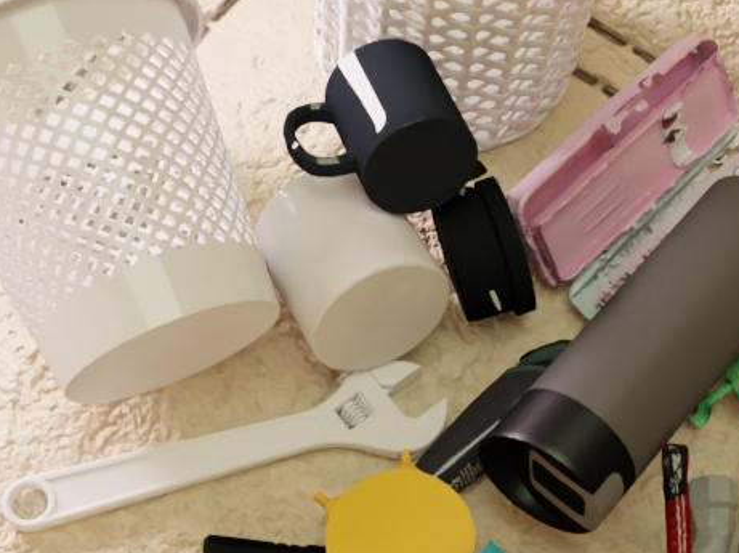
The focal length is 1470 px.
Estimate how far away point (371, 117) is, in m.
0.834
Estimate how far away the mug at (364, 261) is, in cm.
90.9
